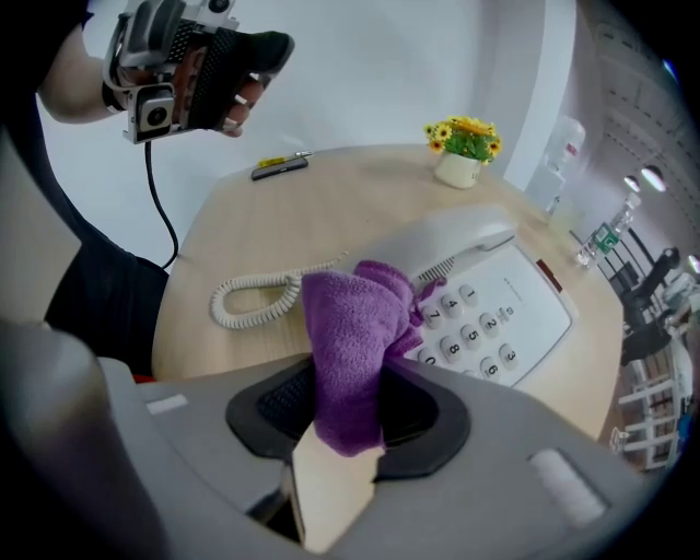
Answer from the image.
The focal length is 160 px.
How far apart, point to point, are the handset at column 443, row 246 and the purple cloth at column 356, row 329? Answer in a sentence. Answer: The purple cloth at column 356, row 329 lies at a distance from the handset at column 443, row 246 of about 0.088 meters.
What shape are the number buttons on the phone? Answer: The number buttons are rounded.
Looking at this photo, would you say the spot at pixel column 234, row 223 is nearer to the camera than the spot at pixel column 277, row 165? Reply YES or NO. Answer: YES
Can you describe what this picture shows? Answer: A gripper holds a purple cloth against a white corded phone on a light wooden table, with a pot of yellow flowers behind it and a person's arm wearing a device at the upper left.
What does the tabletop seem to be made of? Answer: Light-coloured wood or wood laminate
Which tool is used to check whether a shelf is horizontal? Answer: A spirit level
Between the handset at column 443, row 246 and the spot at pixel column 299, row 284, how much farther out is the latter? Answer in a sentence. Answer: The additional distance from the camera to the spot at pixel column 299, row 284, beyond the handset at column 443, row 246, is 0.043 meters.
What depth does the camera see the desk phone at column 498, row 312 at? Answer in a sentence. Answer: The desk phone at column 498, row 312 has a depth from the camera of 0.106 meters.
